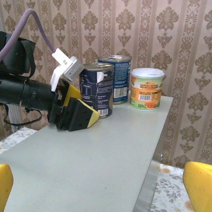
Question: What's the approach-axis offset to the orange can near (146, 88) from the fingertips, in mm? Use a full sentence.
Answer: Projected onto the approach axis, the distance from the fingertips to the orange can near (146, 88) comes to 297 mm.

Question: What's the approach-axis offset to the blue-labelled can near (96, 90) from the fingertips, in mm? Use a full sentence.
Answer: Projected onto the approach axis, the distance from the fingertips to the blue-labelled can near (96, 90) comes to 264 mm.

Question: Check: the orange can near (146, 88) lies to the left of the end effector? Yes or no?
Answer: No.

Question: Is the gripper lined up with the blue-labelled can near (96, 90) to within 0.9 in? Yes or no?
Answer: No.

